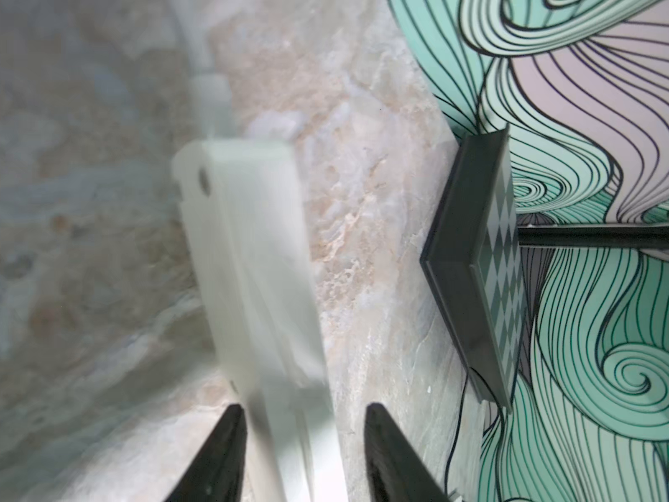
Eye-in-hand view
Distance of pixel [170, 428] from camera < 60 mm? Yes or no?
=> no
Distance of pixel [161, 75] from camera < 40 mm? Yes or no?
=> no
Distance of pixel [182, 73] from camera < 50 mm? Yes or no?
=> no
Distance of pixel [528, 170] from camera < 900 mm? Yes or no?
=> yes
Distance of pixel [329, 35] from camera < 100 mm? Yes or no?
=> no
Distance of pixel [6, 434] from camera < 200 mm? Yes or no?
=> yes
